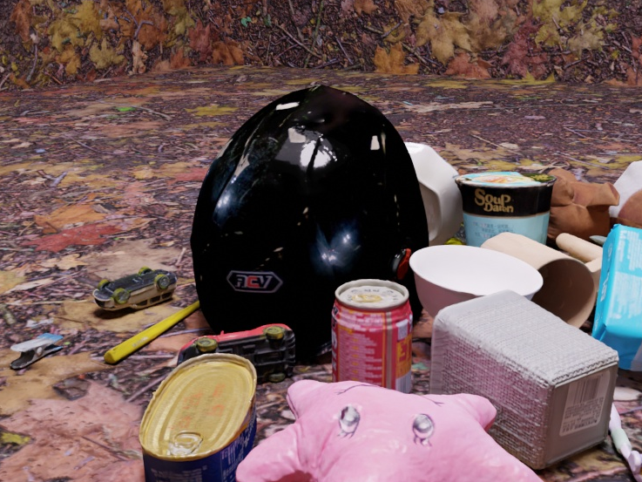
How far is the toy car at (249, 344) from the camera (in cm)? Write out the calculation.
Opposite edges: (178, 353), (295, 352)
True size ≈ 10.2 cm
Apparent size = √((295 - 178)² + (353 - 352)²) = 117 px
Focal length ≈ 800 px
Depth = focal length × true size / apparent size = 800 × 10.2 / 117 = 69.7 cm
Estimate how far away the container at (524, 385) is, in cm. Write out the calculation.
Opposite edges: (432, 328), (608, 433)
True size ≈ 15.6 cm
Apparent size = √((608 - 432)² + (433 - 328)²) = 205 px
Depth = focal length × true size / apparent size = 800 × 15.6 / 205 = 60.9 cm
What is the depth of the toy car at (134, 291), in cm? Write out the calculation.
Opposite edges: (95, 303), (176, 277)
True size ≈ 9.1 cm
Apparent size = √((176 - 95)² + (303 - 277)²) = 85 px
Depth = focal length × true size / apparent size = 800 × 9.1 / 85 = 85.6 cm
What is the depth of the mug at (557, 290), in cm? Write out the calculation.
Opposite edges: (481, 246), (600, 266)
True size ≈ 12.2 cm
Apparent size = √((600 - 481)² + (266 - 246)²) = 121 px
Depth = focal length × true size / apparent size = 800 × 12.2 / 121 = 80.7 cm
